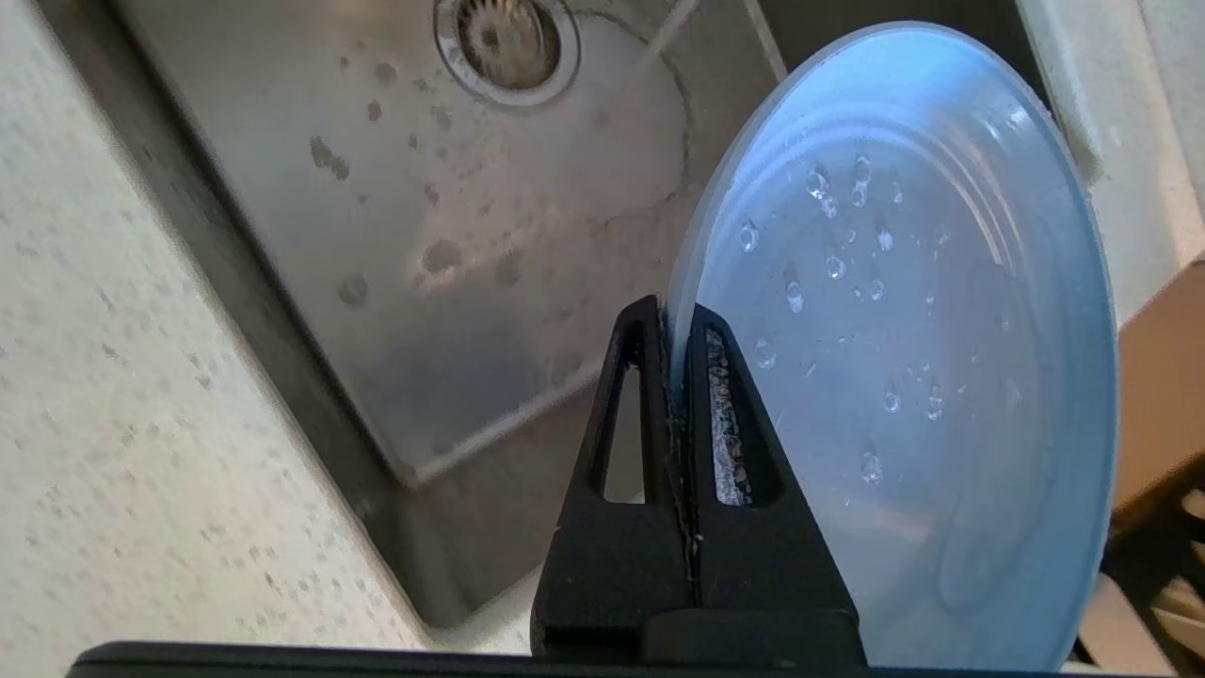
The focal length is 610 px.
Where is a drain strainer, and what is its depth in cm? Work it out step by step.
Location: (508, 39)
Endpoints: (441, 53), (579, 53)
Apparent size = 579 − 441 = 138 px
Real size ≈ 11.2 cm
Depth = focal length × real size / apparent size = 610 × 11.2 / 138 = 49.5 cm
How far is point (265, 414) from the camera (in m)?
0.224
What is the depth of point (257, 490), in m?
0.222
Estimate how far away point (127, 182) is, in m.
0.209
